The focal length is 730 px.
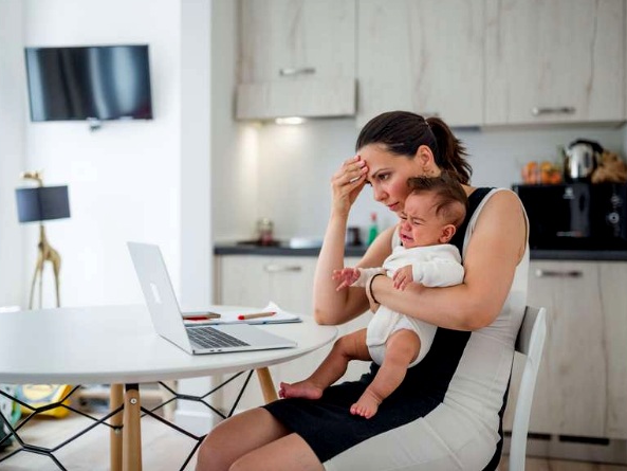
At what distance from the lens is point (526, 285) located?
1.65 m

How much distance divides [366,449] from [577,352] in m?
2.00

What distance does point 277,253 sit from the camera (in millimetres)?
3403

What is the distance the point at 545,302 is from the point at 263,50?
71.8 inches

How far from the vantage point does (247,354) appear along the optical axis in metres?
1.52

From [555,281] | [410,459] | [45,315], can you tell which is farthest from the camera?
[555,281]

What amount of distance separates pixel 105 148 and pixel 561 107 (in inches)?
96.9

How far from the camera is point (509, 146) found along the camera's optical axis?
3721mm

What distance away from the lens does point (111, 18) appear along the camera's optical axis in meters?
4.13

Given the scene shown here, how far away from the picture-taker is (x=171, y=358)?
147cm

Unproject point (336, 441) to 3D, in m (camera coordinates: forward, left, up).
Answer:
(1.36, -0.04, -0.38)

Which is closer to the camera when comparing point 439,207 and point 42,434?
point 439,207

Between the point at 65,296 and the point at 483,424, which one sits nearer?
the point at 483,424

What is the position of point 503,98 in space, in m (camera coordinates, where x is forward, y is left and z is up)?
(3.38, -0.88, 0.63)

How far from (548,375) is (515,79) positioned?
1.33m

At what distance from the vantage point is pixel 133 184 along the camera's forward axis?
4133 mm

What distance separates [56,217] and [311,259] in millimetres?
1356

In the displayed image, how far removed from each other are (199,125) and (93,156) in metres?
1.04

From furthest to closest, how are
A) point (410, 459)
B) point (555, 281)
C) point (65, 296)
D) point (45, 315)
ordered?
point (65, 296)
point (555, 281)
point (45, 315)
point (410, 459)

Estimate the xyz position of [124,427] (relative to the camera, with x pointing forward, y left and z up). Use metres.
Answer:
(1.47, 0.38, -0.38)

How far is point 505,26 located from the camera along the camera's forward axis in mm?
3374

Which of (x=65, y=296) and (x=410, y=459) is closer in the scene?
(x=410, y=459)

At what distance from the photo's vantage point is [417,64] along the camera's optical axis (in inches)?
136
